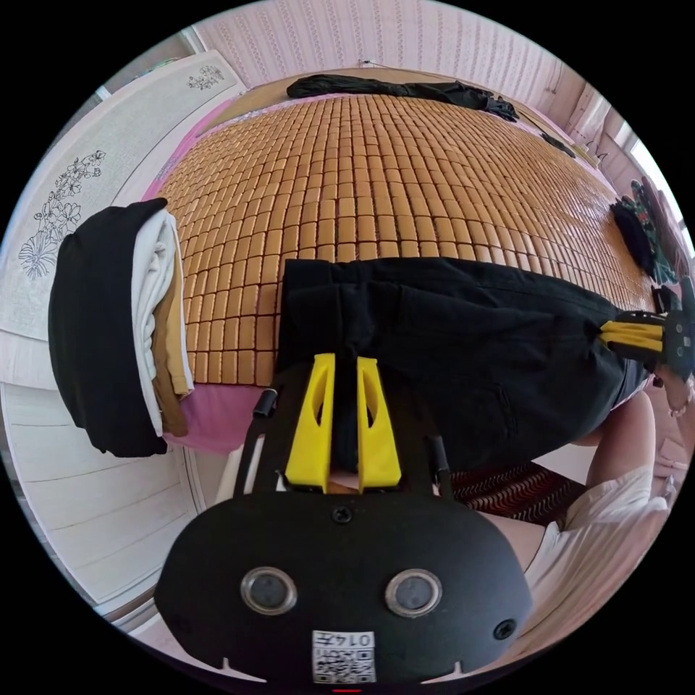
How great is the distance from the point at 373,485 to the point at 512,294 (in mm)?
274

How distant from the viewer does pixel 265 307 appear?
241 millimetres

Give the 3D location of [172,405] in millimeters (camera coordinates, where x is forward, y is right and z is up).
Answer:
(208, -241, -68)

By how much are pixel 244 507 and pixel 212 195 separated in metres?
0.525

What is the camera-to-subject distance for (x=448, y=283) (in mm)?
208

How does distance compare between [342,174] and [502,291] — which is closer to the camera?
[502,291]

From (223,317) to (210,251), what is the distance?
13.3cm

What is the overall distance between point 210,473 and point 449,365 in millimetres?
1190

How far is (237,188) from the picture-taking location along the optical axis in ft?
0.934

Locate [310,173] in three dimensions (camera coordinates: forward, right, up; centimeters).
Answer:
(26.9, -6.9, 31.8)

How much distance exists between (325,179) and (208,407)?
1.308 ft

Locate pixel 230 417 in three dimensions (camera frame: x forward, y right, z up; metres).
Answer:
(0.234, -0.158, -0.082)

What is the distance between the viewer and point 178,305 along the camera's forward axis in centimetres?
23.9

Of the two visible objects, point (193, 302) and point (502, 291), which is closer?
point (502, 291)

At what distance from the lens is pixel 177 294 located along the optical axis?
23.9 centimetres

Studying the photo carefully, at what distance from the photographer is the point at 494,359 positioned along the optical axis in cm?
19.8

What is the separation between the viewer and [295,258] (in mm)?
244

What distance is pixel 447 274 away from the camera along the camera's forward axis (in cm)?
20.9

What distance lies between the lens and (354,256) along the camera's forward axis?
23.5 cm

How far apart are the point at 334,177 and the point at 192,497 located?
1.525m
